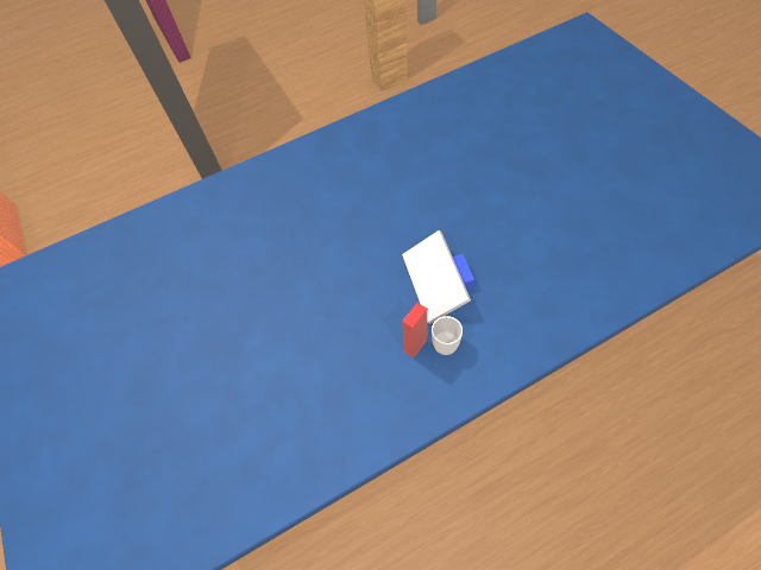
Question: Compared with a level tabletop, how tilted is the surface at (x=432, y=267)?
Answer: Around 33 deg

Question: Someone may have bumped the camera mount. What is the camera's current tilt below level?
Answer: Around 60 deg

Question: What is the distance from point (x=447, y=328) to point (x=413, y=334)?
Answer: Around 10 cm

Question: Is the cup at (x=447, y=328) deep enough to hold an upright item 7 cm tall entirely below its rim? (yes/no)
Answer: No

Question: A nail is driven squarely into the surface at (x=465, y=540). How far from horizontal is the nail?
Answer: Around 90 deg

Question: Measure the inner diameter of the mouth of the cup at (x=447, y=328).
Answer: Around 4 cm

